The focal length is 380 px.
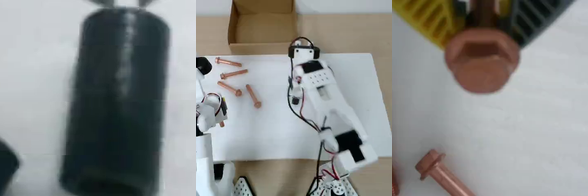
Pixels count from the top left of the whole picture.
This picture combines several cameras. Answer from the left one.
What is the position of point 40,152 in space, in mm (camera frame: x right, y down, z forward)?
(-30, 29, 200)

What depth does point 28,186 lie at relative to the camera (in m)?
0.211

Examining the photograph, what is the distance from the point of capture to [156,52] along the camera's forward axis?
154 millimetres

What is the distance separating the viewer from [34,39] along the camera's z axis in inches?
6.83

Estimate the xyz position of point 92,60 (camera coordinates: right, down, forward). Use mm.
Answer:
(-2, -15, 156)

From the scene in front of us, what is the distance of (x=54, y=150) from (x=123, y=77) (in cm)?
6.8

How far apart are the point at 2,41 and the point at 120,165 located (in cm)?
7.8

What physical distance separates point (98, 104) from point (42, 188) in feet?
0.254

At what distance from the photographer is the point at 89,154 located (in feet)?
0.522

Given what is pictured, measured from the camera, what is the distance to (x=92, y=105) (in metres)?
0.159

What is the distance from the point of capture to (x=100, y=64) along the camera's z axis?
0.505ft

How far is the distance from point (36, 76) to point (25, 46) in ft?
0.052

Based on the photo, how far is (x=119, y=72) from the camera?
15.2 centimetres

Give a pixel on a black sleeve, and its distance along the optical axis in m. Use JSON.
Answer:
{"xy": [115, 108], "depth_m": 0.156}

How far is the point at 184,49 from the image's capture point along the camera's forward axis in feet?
0.571
